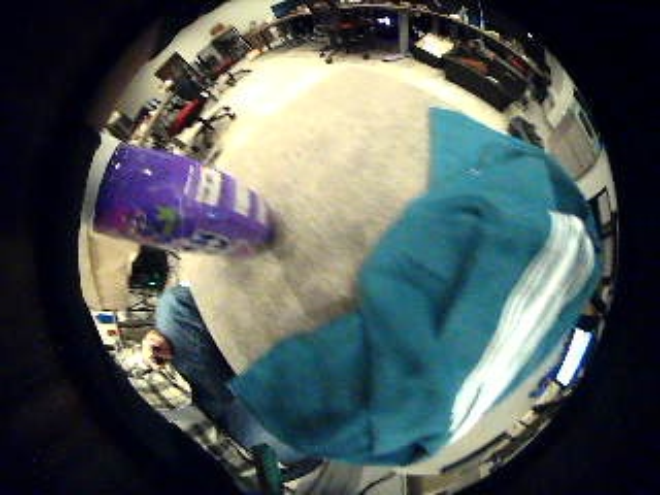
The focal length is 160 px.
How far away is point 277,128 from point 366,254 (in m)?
0.187

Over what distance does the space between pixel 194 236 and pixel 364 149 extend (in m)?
0.145

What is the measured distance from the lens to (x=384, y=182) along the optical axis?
0.114 meters

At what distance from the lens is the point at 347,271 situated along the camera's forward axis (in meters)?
0.109

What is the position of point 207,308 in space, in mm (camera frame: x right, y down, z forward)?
(-156, 86, 144)

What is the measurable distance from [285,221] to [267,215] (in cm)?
1.7

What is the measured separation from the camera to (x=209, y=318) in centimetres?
14.0

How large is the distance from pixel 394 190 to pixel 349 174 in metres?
0.040

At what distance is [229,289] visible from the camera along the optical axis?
0.454 ft

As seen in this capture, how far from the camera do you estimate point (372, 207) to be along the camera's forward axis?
11.3 cm

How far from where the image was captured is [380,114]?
130mm

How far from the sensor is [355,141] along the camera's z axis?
0.427 feet

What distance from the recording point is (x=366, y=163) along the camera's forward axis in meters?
0.122

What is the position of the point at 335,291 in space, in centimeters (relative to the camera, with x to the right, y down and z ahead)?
(0.0, 3.8, 10.8)

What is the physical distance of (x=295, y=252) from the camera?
124 mm

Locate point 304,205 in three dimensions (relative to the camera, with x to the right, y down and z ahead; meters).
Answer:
(-0.026, -0.028, 0.130)

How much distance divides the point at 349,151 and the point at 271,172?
0.272 feet

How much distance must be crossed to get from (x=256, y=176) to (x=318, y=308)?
0.149 metres
